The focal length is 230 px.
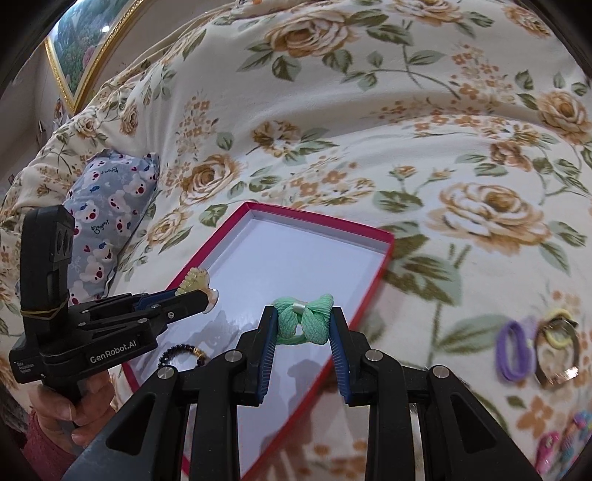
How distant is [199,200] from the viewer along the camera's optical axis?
1.563 feet

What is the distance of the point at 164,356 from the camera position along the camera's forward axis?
0.217 m

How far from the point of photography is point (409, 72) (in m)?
0.284

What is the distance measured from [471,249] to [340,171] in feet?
0.757

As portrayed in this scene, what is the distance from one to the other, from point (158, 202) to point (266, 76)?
1.453 ft

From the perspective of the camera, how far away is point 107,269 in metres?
0.444

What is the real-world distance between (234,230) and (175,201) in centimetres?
32.7

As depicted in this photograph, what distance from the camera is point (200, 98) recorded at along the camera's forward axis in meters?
0.402

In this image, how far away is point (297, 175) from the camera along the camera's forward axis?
1.240ft

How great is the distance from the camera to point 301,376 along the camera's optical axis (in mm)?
172

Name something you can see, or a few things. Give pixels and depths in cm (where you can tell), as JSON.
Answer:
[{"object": "green bow hair tie", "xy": [304, 320]}, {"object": "purple hair tie", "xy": [513, 352]}, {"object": "bear-print pillow", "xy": [111, 207], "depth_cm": 45.9}]

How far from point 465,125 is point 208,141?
542 mm

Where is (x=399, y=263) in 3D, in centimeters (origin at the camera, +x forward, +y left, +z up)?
(21.3, -9.8, -0.9)

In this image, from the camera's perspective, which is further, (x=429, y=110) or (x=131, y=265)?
(x=131, y=265)

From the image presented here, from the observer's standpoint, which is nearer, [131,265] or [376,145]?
[376,145]

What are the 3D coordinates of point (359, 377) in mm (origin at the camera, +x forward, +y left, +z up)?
(66, -20, -41)

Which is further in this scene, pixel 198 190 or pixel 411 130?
pixel 198 190

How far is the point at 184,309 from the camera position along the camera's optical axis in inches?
6.21
